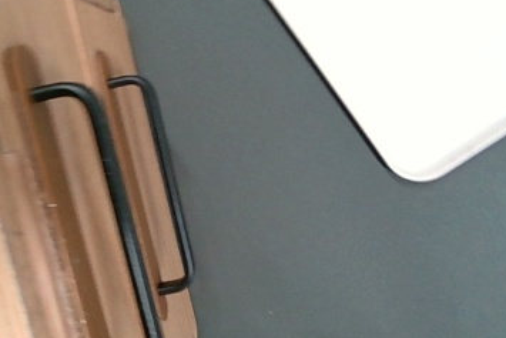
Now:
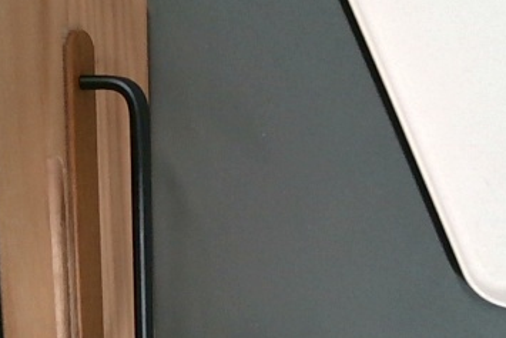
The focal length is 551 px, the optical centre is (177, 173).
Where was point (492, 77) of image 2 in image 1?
[374, 27]
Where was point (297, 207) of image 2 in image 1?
[264, 147]
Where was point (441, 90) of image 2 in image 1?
[343, 43]
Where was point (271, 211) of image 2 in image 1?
[247, 154]
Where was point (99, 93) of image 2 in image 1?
[118, 90]
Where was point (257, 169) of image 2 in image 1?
[230, 126]
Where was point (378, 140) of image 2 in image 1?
[309, 86]
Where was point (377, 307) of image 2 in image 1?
[336, 205]
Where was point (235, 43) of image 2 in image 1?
[195, 41]
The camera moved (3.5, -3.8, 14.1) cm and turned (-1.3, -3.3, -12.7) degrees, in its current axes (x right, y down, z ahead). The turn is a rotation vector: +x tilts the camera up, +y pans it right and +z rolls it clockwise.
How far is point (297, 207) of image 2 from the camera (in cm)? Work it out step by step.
In image 1: (264, 147)
Lens distortion: small
With the camera's turn undone = (264, 147) rotated by (1.3, 3.3, 12.7) degrees = (302, 158)
Disparity in y = 158 − 207 = -49 px
Pixels from centre = 158 − 173 = -15 px
Depth = (focal length × move down − pixels from centre × move ahead) ÷ disparity = (551 × (-3.8) − (-15) × 14.1) ÷ (-49) = (-2093.8 − (-211.5)) ÷ (-49) = -1882.3 ÷ (-49) = 38.4 cm
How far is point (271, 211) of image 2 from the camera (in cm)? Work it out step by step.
In image 1: (247, 154)
Lens distortion: small
With the camera's turn undone = (247, 154) rotated by (1.3, 3.3, 12.7) degrees = (283, 161)
Disparity in y = 161 − 211 = -50 px
Pixels from centre = 161 − 173 = -12 px
Depth = (focal length × move down − pixels from centre × move ahead) ÷ disparity = (551 × (-3.8) − (-12) × 14.1) ÷ (-50) = (-2093.8 − (-169.2)) ÷ (-50) = -1924.6 ÷ (-50) = 38.5 cm
